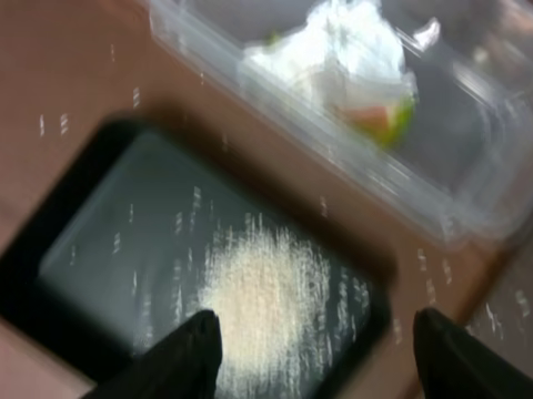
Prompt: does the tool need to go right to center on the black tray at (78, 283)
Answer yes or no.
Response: no

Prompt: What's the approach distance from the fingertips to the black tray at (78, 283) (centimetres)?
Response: 17.1 cm in the pointing direction.

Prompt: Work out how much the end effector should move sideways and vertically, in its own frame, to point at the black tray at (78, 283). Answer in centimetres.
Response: It's 20.0 cm to the left and 12.5 cm down.

